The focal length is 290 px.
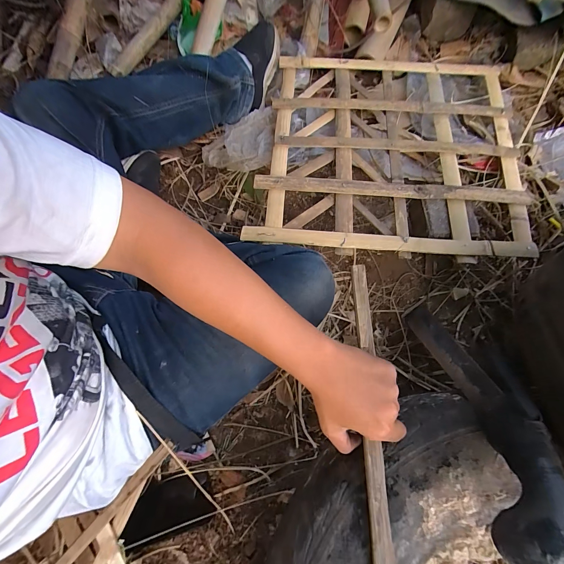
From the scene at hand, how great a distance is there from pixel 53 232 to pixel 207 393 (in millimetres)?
270

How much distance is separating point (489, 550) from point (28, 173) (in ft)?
1.795

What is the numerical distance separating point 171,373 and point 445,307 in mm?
499

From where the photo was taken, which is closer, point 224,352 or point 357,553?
point 357,553

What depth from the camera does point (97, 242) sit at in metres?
0.225

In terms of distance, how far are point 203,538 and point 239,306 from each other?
43.4cm

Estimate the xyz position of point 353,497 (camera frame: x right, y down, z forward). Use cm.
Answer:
(7.3, 21.9, 29.5)

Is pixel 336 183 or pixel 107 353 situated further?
pixel 336 183

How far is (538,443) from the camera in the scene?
254 millimetres

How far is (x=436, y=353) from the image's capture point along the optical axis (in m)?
0.436

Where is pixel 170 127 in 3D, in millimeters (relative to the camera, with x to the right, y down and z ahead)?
(-231, -322, 606)

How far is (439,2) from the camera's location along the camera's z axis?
84.2 centimetres

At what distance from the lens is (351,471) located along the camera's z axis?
0.312 meters

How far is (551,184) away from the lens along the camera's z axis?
617mm

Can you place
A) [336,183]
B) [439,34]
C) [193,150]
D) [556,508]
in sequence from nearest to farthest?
[556,508] → [336,183] → [193,150] → [439,34]

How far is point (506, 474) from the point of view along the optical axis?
29.7 cm

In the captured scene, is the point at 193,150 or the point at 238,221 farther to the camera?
the point at 193,150

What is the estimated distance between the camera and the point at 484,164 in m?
0.662

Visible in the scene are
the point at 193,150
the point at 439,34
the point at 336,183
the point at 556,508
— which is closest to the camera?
the point at 556,508

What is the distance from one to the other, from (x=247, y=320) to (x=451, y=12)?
115.3cm

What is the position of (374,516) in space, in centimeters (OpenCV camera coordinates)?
(8.9, 22.4, 27.7)

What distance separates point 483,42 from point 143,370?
4.285 feet

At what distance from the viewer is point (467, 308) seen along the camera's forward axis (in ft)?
1.846
